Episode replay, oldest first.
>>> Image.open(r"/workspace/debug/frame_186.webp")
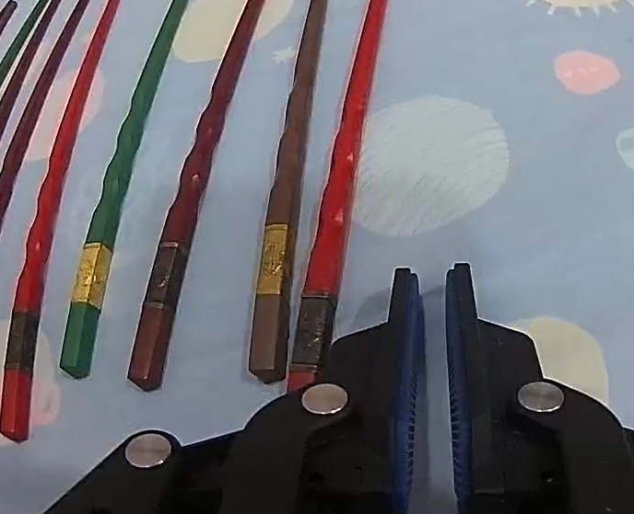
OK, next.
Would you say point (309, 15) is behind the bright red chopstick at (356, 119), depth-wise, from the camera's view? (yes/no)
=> Yes
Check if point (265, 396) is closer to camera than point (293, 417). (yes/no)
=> No
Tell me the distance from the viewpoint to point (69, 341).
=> 15.0 cm
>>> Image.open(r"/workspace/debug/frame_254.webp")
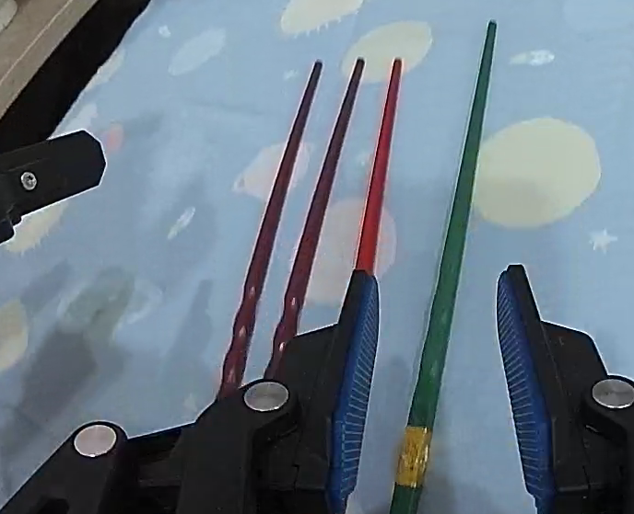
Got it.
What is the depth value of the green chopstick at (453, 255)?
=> 20.6 cm
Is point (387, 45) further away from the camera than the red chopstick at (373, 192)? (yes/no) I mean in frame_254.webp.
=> Yes
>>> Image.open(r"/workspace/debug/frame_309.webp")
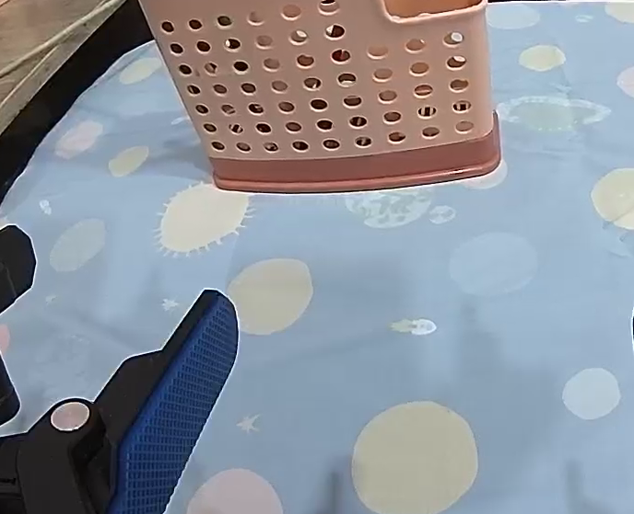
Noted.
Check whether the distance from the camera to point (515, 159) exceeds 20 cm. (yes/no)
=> Yes
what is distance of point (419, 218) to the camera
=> 30.9 cm
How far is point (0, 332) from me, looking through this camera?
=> 33.6 cm
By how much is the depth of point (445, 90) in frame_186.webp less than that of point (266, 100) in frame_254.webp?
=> 14.9 cm
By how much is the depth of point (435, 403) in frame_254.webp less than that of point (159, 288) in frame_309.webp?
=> 14.7 cm
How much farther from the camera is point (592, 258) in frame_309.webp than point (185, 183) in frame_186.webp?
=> 9.2 cm
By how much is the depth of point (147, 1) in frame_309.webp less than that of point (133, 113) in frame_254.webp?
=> 9.2 cm
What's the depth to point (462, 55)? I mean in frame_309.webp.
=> 26.3 cm
